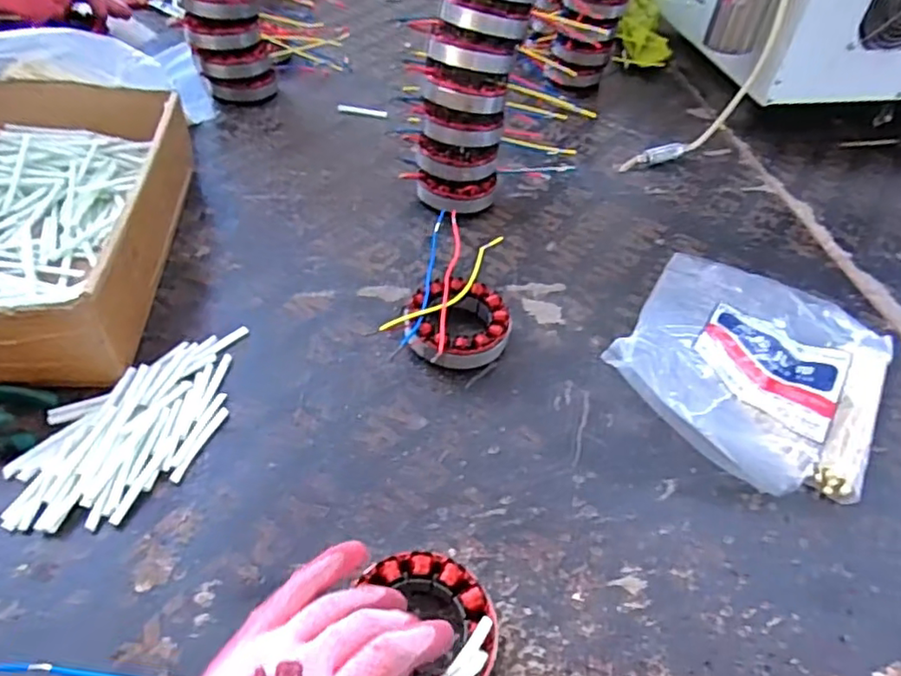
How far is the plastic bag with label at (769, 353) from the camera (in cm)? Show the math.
Opposite edges: (606, 349), (860, 498)
Physical span ≈ 24.7 cm
Span in pixels = √((860 - 606)² + (498 - 349)²) = 294 px
Focal length ≈ 600 px
Depth = focal length · physical span / span in pixels = 600 · 24.7 / 294 = 50.4 cm
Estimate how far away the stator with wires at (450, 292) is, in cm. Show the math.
Opposite edges: (443, 212), (443, 368)
Physical span ≈ 14.2 cm
Span in pixels = 368 - 212 = 156 px
Depth = focal length · physical span / span in pixels = 600 · 14.2 / 156 = 54.6 cm
